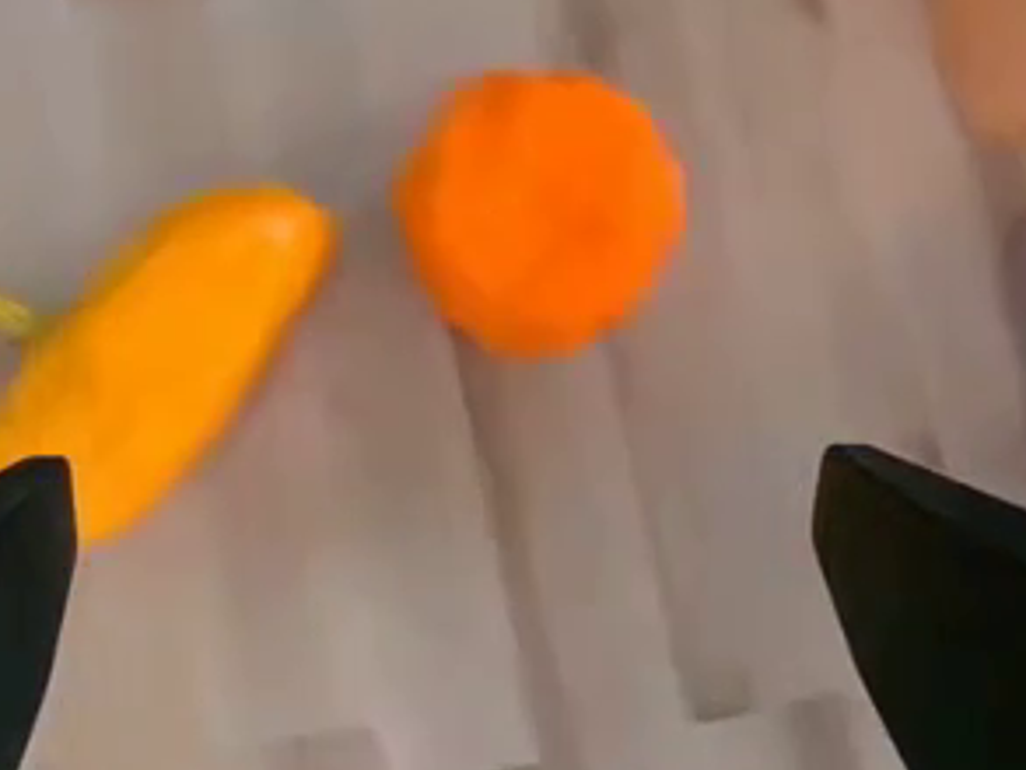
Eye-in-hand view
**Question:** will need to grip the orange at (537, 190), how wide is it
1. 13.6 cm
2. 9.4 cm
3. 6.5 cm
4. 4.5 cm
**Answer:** 3

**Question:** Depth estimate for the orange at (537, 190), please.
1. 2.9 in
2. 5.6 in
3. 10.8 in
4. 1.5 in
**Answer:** 3

